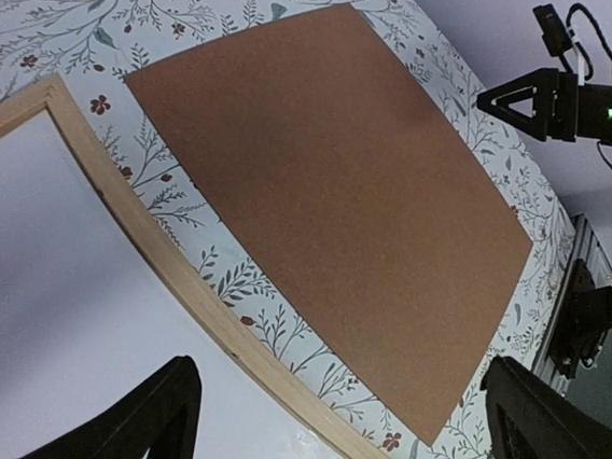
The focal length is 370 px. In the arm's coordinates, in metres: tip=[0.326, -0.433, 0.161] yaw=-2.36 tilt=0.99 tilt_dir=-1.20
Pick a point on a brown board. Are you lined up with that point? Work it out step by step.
Brown board: at (319, 151)
Going straight down, the gripper lands at: (224, 361)
Offset right in the picture ≈ 0.069 m
Offset up in the picture ≈ 0.176 m
Picture right, in the arm's axes = (cos(yaw), sin(yaw)) = (cos(-2.36), sin(-2.36)) = (-0.710, -0.704)
Picture up, in the arm's axes = (-sin(yaw), cos(yaw)) = (0.704, -0.710)
Move = offset right × picture right + offset up × picture up = 0.069 × (-0.710, -0.704) + 0.176 × (0.704, -0.710) = (0.075, -0.174) m
Target = tip + move = (0.326, -0.433) + (0.075, -0.174) = (0.401, -0.607) m
Length of the move = √(0.075² + (-0.174)²) = 0.189 m
Lined up (within 0.02 m)? 0.189 ≥ 0.02, so no
